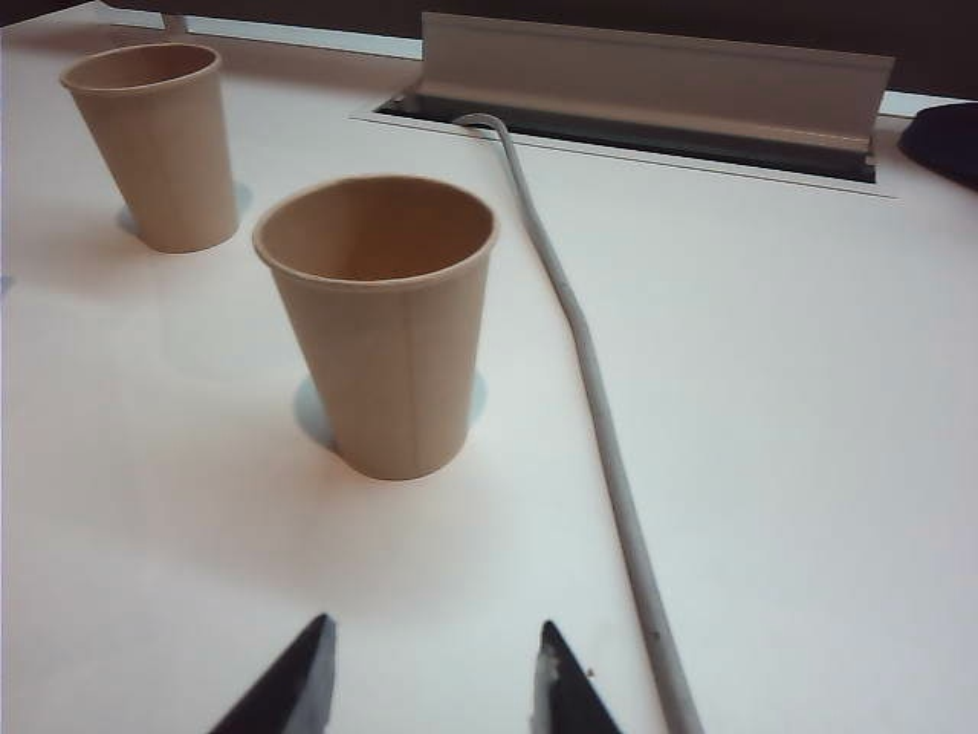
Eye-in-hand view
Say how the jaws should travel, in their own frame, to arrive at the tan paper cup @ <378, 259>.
4.0 cm left, 2.2 cm down and 18.3 cm forward
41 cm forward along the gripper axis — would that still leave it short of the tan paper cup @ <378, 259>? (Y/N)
N
